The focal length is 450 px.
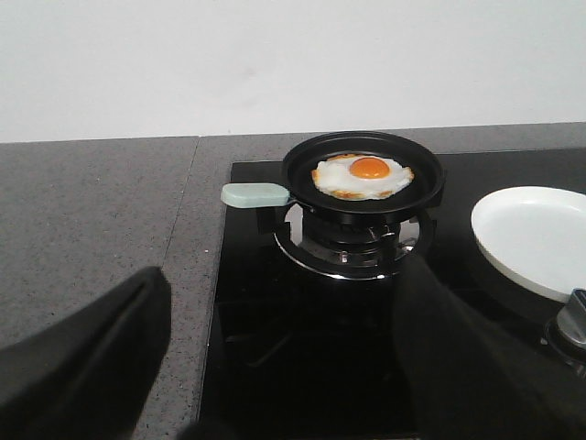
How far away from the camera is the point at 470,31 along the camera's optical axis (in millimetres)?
672

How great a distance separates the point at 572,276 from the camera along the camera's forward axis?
17.40 inches

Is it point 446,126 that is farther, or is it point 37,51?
point 446,126

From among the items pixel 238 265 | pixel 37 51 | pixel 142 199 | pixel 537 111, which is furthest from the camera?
pixel 537 111

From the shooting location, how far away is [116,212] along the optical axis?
568mm

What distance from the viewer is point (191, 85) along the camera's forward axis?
69.7 centimetres

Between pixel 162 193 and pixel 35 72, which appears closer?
pixel 162 193

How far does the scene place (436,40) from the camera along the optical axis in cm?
67.8

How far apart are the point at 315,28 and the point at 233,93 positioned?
15.9 cm

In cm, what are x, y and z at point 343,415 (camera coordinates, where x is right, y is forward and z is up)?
(3.7, 33.6, -16.0)

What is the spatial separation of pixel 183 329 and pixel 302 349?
0.364ft

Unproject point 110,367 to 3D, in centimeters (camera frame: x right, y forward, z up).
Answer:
(-3.3, 8.1, -3.0)

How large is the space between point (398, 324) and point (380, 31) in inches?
24.78

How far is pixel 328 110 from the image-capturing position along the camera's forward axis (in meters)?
0.733

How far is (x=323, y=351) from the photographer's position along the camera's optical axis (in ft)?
1.255

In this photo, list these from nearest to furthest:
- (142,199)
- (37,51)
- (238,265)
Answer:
(238,265)
(142,199)
(37,51)

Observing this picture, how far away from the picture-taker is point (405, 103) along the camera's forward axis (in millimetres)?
732

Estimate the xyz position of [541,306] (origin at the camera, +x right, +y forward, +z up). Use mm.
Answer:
(229, 419, -99)

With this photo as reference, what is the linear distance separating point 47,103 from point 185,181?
273 millimetres

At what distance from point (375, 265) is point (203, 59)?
0.416m

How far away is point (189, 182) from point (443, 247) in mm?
344

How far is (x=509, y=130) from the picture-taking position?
739 millimetres
